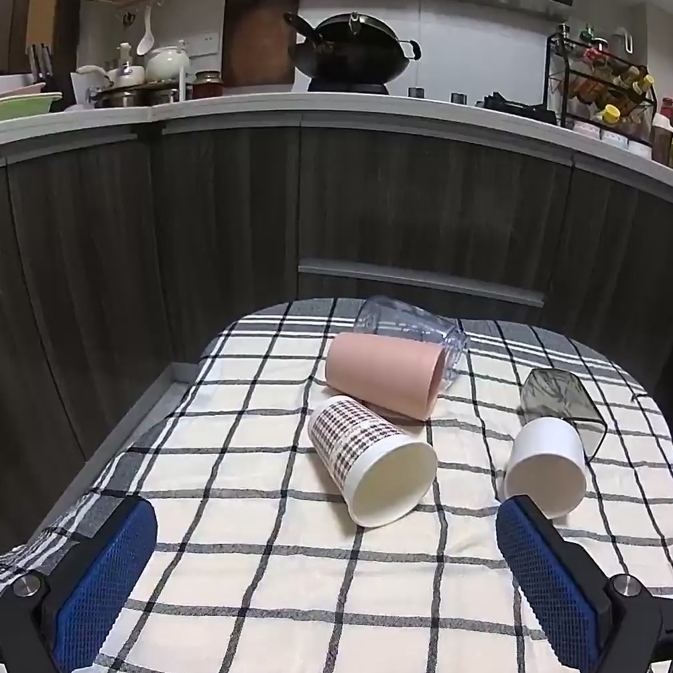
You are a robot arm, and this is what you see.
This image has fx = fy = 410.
Drawing a vertical line through the white cup located at (545, 470), how many of the patterned paper cup located at (381, 470) and the white cup located at (545, 470) lie strictly to its right in the picture: none or one? Return JSON.

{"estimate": "none"}

To slide the patterned paper cup located at (381, 470) toward the white cup located at (545, 470), which way do I push it, right or left, from the camera's view? Return JSON.

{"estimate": "right"}

Taking min over x of the image's centre point and the spice rack located at (567, 70), which would be picked, the centre or the object? Return JSON.

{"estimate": "the centre"}

Mirror this picture across its vertical midline: is the spice rack located at (567, 70) now right or left of centre? Return JSON.

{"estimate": "left"}

